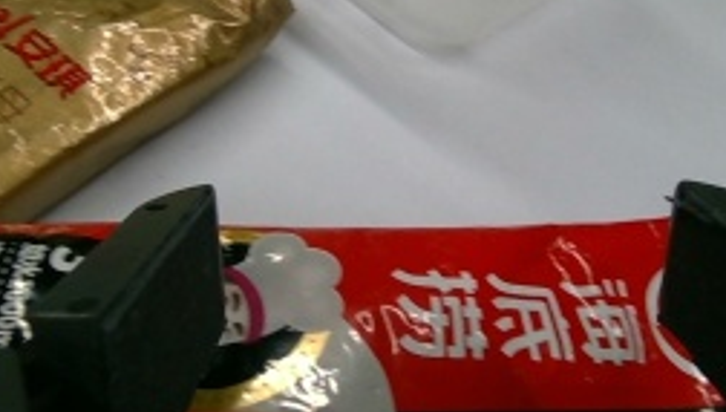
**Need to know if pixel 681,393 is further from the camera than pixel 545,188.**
No.

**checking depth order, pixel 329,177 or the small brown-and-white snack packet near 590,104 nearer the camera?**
Not in view.

